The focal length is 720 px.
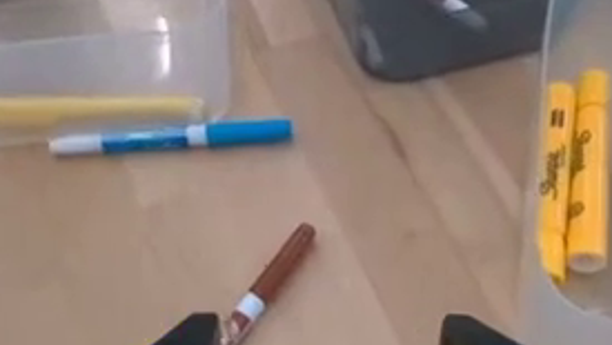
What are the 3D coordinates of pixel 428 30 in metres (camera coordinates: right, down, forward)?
(0.066, -0.076, 0.405)

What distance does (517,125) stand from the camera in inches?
16.07

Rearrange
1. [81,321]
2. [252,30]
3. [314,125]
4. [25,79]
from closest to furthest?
[81,321] → [25,79] → [314,125] → [252,30]

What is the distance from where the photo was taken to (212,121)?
0.42m

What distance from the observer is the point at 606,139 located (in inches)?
14.87

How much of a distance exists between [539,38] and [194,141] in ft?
0.67

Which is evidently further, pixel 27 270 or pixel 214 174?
pixel 214 174

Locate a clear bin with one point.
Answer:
[34,27]

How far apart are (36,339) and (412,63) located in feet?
0.82

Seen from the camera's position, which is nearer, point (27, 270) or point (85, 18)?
point (27, 270)

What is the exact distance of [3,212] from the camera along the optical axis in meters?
0.39

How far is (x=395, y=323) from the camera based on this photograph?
0.34 metres

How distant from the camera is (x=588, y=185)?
35.7 cm

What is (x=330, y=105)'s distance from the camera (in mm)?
422

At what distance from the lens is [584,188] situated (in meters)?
0.36

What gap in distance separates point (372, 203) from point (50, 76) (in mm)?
180

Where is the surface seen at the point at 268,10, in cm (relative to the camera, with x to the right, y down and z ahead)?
(-2.5, -10.2, 47.2)

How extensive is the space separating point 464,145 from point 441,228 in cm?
5.5

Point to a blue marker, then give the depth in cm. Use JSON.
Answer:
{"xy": [174, 134], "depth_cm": 40.2}

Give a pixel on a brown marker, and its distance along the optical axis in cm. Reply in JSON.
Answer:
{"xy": [268, 274], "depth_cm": 34.8}
